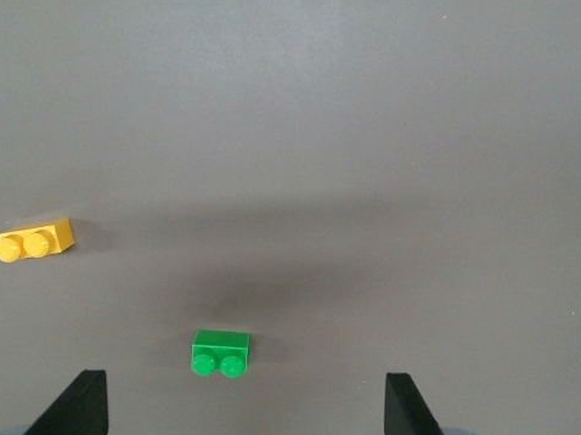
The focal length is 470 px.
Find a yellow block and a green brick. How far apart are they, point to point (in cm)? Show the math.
Yellow block: pixel (49, 238), depth ≈ 49.4 cm
Green brick: pixel (216, 350), depth ≈ 52.8 cm
Offset across the image ≈ 21.5 cm
Depth offset = 52.8 - 49.4 = 3.4 cm
Distance = √(offset across the image² + depth offset²) = √(21.5² + 3.4²) = 21.8 cm
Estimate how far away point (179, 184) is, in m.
0.528
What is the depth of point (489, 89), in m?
0.515
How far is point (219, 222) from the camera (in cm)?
53.9
